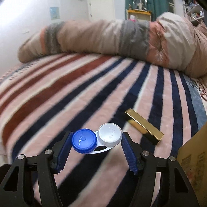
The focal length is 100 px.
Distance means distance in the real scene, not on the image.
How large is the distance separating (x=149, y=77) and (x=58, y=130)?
35.3 cm

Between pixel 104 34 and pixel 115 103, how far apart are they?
0.419m

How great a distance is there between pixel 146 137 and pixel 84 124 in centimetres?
12.4

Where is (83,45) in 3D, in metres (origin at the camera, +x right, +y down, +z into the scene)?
(-0.114, -0.354, 0.509)

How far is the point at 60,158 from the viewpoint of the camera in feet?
0.214

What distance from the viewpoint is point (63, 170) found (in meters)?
0.118

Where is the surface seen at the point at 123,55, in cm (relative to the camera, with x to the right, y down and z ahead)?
(11.8, -27.3, 50.0)

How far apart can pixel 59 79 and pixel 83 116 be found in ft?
0.654

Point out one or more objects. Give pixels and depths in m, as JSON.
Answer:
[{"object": "rolled duvet", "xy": [128, 38], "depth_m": 0.407}, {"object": "gold bar-shaped box", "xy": [144, 126], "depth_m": 0.164}, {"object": "striped blanket", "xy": [64, 95], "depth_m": 0.253}]

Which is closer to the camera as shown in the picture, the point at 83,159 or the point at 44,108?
the point at 83,159

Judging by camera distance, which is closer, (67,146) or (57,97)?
(67,146)

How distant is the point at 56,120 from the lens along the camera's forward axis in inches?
7.52

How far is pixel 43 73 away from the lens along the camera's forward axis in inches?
14.82

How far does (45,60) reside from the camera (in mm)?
537

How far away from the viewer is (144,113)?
207mm

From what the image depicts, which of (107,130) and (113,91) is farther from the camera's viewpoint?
(113,91)

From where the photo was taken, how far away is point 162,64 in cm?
42.7

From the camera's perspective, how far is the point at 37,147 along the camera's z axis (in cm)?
14.1
